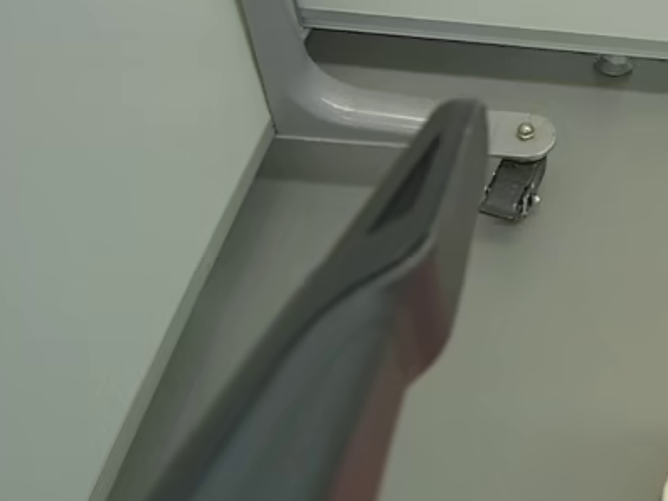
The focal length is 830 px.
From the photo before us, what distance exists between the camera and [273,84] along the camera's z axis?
0.606m

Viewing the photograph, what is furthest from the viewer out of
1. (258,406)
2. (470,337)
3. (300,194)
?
(300,194)

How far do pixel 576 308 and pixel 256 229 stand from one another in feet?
0.823

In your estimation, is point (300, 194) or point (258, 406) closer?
point (258, 406)

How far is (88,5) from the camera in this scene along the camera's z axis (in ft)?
1.354

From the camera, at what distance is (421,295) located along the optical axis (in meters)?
0.087

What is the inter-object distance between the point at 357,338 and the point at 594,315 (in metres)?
0.551

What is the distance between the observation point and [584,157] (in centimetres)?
68.4

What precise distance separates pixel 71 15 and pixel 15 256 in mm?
104

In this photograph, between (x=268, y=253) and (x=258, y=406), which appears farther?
(x=268, y=253)

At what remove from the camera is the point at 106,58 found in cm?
43.6

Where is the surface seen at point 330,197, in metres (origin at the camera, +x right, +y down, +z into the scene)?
(-0.002, -0.042, 0.698)

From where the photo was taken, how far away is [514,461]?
548mm

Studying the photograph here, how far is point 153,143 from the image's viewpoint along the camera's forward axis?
49.4 cm

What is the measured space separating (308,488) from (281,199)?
638 millimetres

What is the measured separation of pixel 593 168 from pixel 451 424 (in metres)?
0.245

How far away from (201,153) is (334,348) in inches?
18.98

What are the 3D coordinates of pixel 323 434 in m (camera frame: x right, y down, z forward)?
(0.000, 0.014, 0.073)

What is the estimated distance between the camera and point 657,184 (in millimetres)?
654

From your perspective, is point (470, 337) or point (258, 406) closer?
point (258, 406)

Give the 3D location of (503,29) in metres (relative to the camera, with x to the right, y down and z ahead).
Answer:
(0.135, -0.183, 0.682)

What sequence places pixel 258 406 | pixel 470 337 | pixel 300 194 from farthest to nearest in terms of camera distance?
1. pixel 300 194
2. pixel 470 337
3. pixel 258 406

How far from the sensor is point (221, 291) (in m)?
0.663
